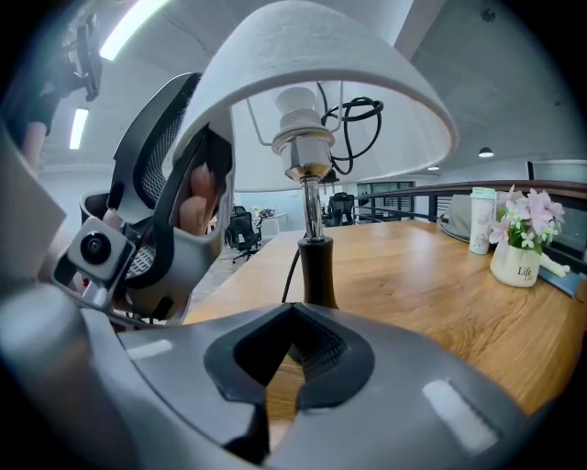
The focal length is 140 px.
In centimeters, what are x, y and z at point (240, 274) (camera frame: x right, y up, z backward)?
(-15.3, -11.3, -37.2)

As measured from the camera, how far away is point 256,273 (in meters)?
0.380

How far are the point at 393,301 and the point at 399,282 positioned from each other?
2.64 inches

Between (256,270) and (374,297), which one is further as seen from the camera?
(256,270)

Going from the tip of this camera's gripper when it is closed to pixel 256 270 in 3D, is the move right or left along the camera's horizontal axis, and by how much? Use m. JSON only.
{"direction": "left", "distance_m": 0.107}

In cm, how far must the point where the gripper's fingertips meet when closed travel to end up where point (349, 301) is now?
16.4

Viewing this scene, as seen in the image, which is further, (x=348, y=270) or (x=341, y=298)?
(x=348, y=270)

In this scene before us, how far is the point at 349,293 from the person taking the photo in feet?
0.787

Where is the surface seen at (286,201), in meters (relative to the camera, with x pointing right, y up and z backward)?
(-0.242, 1.006, -4.066)

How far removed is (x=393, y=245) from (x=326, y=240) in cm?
42.7

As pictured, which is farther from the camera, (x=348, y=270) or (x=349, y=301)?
(x=348, y=270)

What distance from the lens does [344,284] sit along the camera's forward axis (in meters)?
0.274

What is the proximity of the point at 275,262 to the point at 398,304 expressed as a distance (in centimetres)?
35.0

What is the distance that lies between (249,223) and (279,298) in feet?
6.678

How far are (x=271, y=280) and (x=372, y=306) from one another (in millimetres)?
232

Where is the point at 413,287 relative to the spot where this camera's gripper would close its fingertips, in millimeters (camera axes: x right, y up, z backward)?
(233, -47, -101)

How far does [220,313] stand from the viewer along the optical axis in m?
0.226

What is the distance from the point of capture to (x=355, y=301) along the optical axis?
214 mm

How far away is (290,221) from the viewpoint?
4.147 metres

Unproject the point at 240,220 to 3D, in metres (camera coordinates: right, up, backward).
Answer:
(-0.843, 0.225, -2.077)

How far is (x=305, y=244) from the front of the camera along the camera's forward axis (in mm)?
136

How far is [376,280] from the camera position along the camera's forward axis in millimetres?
260

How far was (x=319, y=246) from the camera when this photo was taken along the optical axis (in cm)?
13.3

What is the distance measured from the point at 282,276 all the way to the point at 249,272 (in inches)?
4.25
